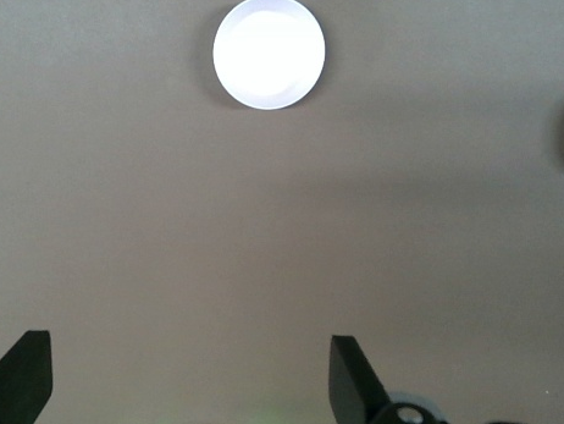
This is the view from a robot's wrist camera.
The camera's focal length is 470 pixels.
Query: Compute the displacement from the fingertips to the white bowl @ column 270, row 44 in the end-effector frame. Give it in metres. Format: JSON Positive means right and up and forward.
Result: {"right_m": 0.066, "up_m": 0.188, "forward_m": 0.396}
